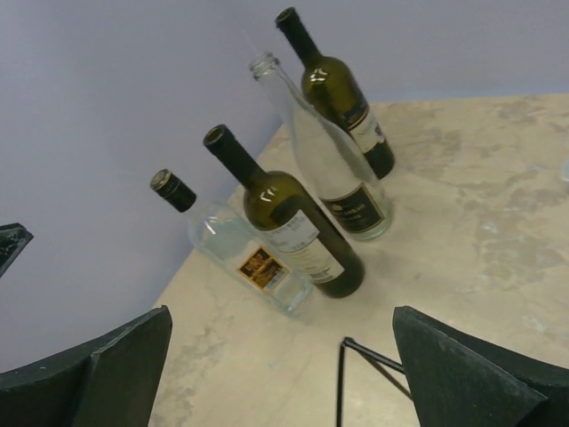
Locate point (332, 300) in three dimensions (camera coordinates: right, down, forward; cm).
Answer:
(6.7, 12.3, 54.6)

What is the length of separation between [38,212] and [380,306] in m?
0.59

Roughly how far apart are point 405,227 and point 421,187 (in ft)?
0.24

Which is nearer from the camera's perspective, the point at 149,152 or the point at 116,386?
the point at 116,386

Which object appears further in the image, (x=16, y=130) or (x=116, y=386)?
(x=16, y=130)

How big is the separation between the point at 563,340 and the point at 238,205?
60.1 centimetres

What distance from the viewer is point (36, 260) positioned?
663 millimetres

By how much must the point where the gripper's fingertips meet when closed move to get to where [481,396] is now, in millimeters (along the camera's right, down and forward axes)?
(43, 1, -65)

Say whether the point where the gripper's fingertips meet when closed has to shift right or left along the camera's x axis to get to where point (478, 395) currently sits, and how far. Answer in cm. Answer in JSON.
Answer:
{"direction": "right", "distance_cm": 4.3}

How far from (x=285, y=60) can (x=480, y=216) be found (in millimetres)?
548

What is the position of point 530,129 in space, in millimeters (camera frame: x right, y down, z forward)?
(345, -118, 535)

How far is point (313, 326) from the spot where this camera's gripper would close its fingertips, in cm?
41.3

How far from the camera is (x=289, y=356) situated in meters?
0.53

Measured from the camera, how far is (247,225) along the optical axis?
18.78 inches

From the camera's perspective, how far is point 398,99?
2.427 feet

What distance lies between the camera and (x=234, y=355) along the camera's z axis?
1.917 feet

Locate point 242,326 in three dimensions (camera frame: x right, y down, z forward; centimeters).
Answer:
(-6.7, 17.9, 61.2)

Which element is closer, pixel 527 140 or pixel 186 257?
pixel 527 140

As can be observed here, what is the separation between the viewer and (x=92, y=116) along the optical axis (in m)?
0.69

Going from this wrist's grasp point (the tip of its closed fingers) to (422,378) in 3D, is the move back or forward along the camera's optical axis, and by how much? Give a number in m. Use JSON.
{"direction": "back", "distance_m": 0.031}

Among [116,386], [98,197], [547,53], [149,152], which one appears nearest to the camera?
[116,386]

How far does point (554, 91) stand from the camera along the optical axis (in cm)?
55.3

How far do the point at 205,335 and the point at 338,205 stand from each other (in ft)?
1.06

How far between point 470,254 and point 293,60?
1.844 feet

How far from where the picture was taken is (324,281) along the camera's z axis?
19.92 inches

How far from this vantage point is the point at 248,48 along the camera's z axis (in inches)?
34.17

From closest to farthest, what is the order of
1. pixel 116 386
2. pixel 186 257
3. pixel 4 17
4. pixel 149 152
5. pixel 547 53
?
pixel 116 386 → pixel 547 53 → pixel 4 17 → pixel 149 152 → pixel 186 257
